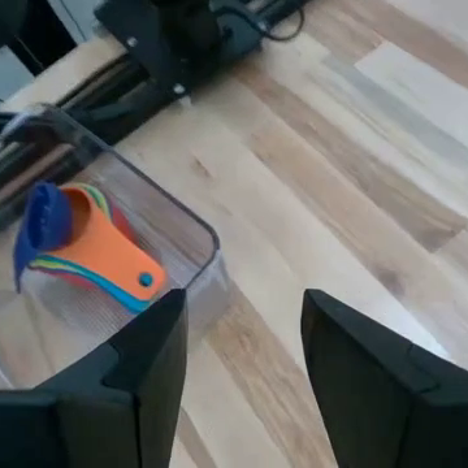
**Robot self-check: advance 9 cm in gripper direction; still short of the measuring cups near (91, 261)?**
yes

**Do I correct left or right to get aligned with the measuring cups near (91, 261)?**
left

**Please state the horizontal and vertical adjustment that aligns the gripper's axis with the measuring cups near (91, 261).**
9.8 cm to the left, then 7.4 cm down

